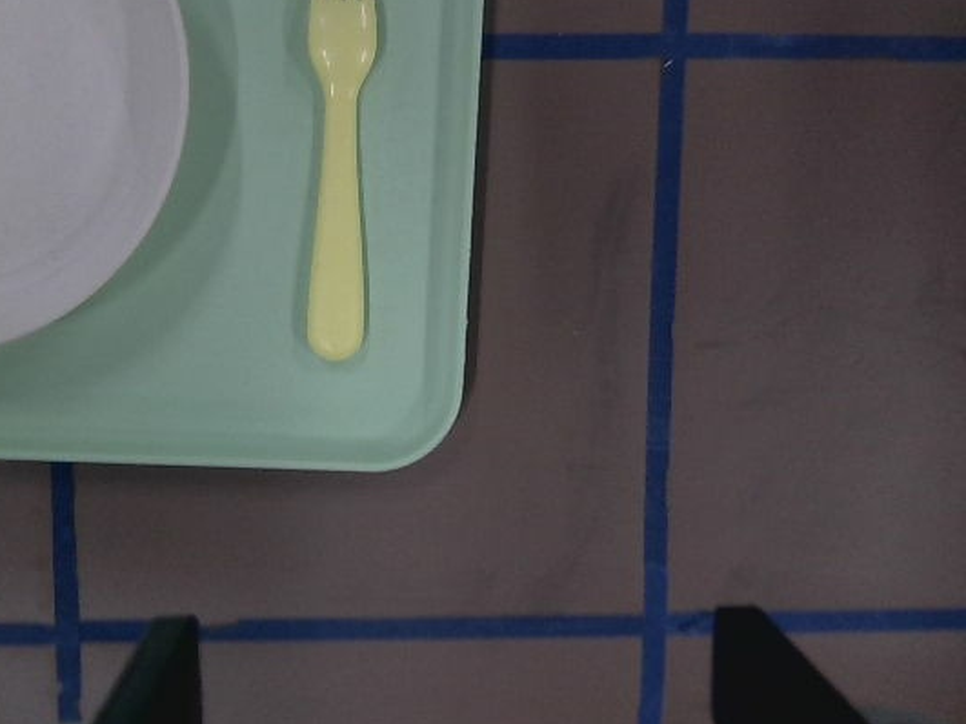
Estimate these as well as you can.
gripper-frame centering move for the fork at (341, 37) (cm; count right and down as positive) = (-3.1, -15.0)
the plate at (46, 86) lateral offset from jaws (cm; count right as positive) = -14.6
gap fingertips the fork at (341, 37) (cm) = 23.5
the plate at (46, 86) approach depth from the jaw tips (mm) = 181
